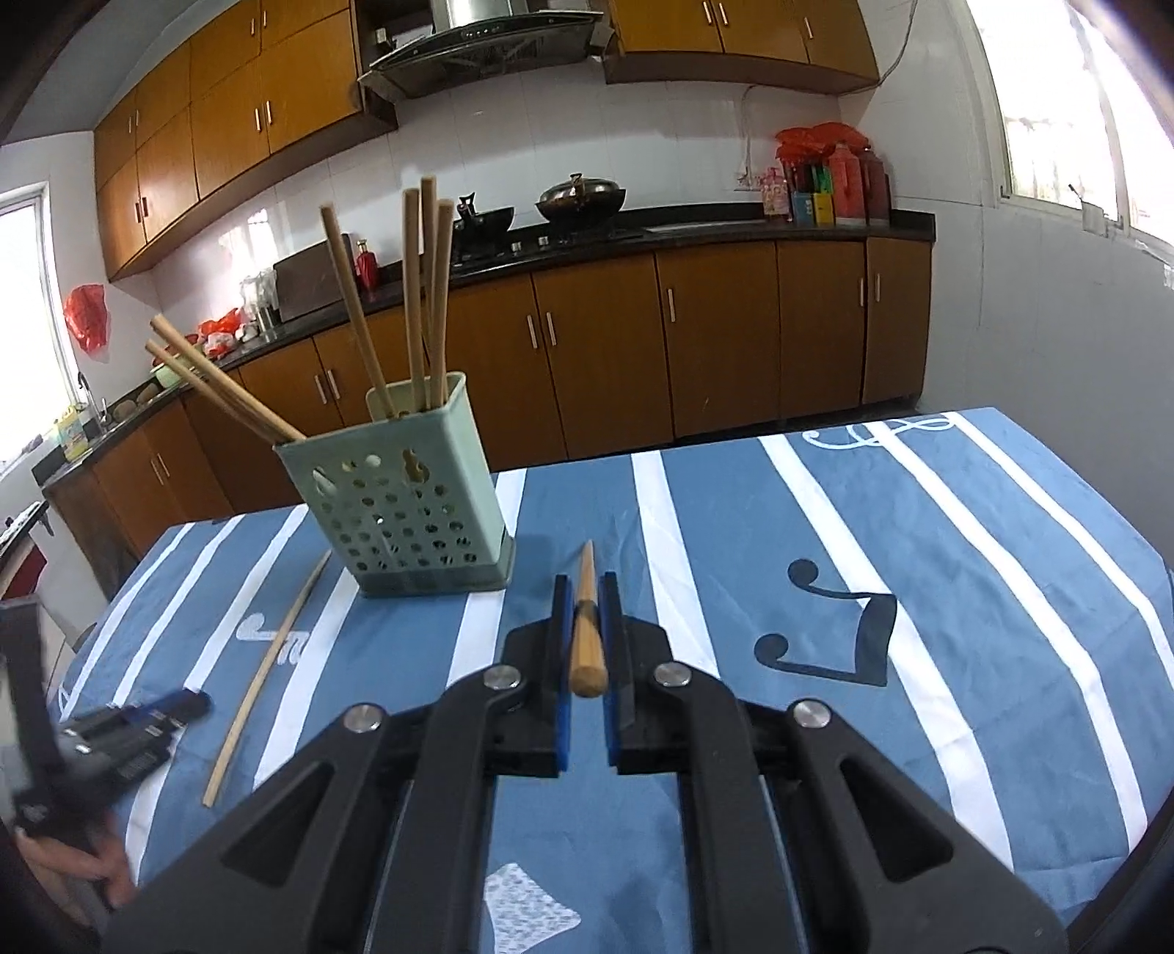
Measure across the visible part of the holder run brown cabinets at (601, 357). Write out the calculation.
Physical span ≈ 37.3 cm
Opposite edges: (550, 366), (665, 347)
Apparent span = √((665 − 550)² + (366 − 347)²) = 117 px
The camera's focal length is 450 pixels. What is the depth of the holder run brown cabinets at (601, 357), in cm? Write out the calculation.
Depth = focal length × physical span / apparent span = 450 × 37.3 / 117 = 143.5 cm
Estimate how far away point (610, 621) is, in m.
0.095
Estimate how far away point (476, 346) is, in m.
1.334
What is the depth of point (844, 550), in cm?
28.3
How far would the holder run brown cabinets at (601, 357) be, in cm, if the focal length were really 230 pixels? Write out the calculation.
Depth = focal length × physical span / apparent span = 230 × 37.3 / 117 = 73.3 cm
